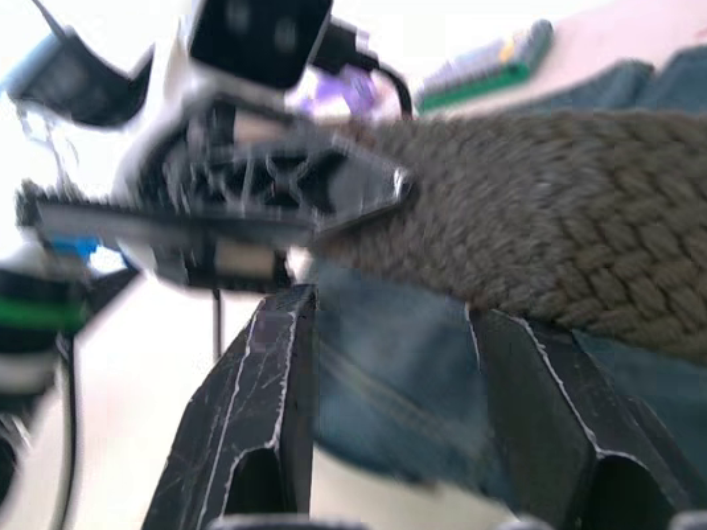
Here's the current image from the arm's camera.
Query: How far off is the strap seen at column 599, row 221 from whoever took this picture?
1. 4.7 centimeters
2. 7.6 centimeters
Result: 2
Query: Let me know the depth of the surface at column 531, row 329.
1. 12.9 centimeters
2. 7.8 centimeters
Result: 2
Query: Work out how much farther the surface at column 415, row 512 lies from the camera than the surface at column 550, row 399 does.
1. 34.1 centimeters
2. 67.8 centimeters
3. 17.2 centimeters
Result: 3
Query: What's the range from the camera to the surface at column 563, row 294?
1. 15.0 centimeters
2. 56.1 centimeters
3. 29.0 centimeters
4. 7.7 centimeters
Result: 4
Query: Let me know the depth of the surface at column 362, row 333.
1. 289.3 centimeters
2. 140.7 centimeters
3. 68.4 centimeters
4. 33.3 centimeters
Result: 4
